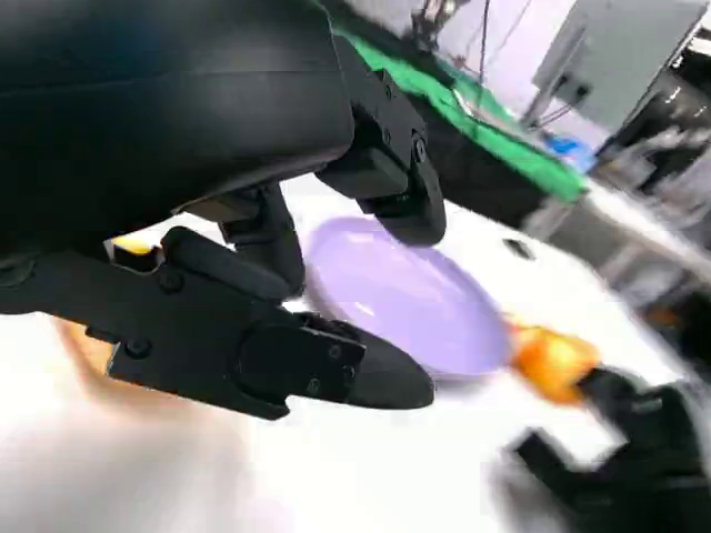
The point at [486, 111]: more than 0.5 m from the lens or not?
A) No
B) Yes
B
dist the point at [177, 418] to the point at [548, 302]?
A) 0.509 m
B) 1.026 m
A
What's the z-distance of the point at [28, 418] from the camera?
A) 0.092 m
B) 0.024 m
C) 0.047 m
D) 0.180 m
D
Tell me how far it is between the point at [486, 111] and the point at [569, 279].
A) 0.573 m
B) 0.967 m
A
